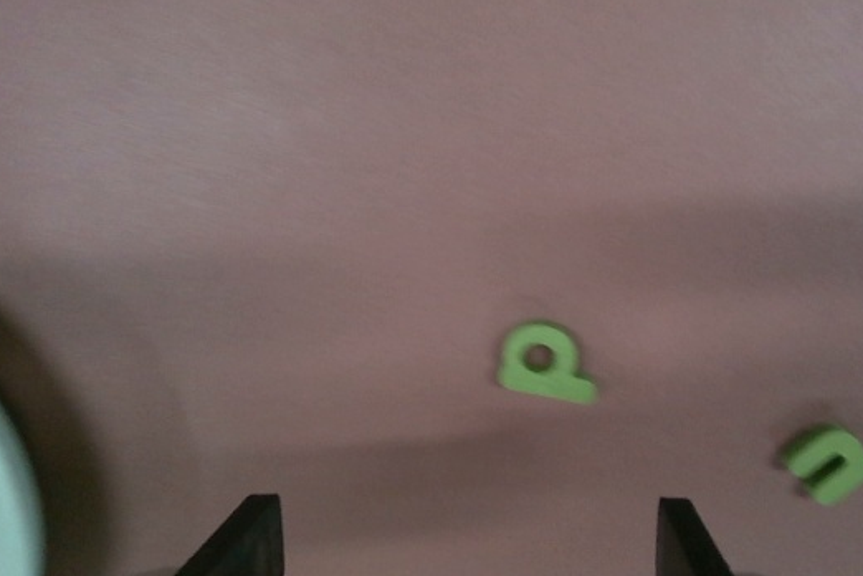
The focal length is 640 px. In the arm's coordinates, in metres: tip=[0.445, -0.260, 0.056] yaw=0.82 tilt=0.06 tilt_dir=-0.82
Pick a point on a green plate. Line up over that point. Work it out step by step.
Green plate: at (0, 502)
Going straight down, the gripper lands at: (481, 440)
Gap right in the image ≈ -0.150 m
Gap up in the image ≈ -0.006 m
Image right, in the arm's axes = (cos(yaw), sin(yaw)) = (cos(0.82), sin(0.82)) = (0.682, 0.731)
Image up, in the arm's axes = (-sin(yaw), cos(yaw)) = (-0.731, 0.682)
Move = gap right · image right + gap up · image up = -0.150 · (0.682, 0.731) + (-0.006) · (-0.731, 0.682) = (-0.098, -0.114) m
New position = tip + move = (0.445, -0.260) + (-0.098, -0.114) = (0.347, -0.374) m
Distance to move = √((-0.098)² + (-0.114)²) = 0.150 m
Lined up already (within 0.02 m)? 0.150 ≥ 0.02, so no
